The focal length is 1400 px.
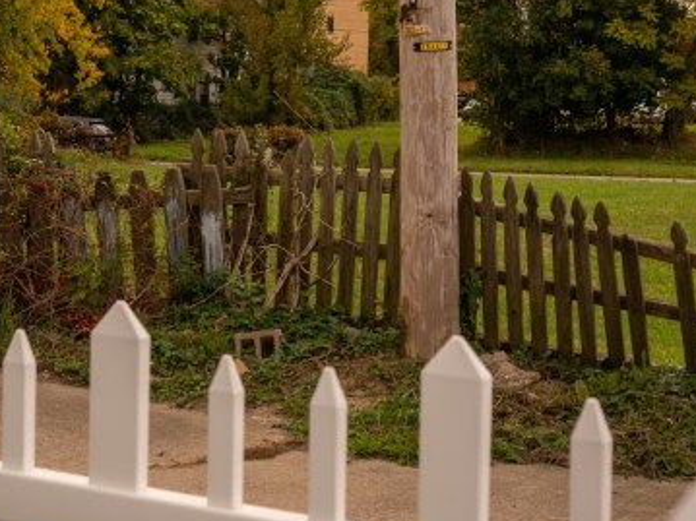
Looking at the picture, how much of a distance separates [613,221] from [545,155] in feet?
55.4

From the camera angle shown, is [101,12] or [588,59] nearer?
[588,59]

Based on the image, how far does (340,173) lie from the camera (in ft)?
28.5

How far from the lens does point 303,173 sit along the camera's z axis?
8544 mm

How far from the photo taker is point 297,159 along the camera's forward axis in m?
8.53

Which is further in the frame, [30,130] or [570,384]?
[30,130]

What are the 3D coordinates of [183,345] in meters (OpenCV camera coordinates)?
(-0.94, 0.49, 8.01)

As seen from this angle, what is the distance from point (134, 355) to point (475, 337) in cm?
634

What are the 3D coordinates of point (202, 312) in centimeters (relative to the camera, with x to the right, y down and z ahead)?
(-88, 32, 845)

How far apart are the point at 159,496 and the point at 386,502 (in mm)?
3608

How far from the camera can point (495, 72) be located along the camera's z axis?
3425 cm

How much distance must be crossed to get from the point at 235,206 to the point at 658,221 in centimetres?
1101

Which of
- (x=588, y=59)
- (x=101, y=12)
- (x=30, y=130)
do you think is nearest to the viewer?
(x=30, y=130)

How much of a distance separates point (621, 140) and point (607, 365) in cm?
2793

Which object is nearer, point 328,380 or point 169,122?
point 328,380

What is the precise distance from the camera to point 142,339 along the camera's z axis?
204cm

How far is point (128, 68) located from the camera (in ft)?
137

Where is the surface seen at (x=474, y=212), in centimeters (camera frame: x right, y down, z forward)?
(72, -28, 821)

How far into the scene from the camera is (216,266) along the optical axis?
8699 millimetres

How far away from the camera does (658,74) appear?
33.7 m

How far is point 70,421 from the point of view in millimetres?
6614

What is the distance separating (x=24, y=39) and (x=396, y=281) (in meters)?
22.3

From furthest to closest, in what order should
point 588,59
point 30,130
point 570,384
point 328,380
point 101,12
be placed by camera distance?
1. point 101,12
2. point 588,59
3. point 30,130
4. point 570,384
5. point 328,380
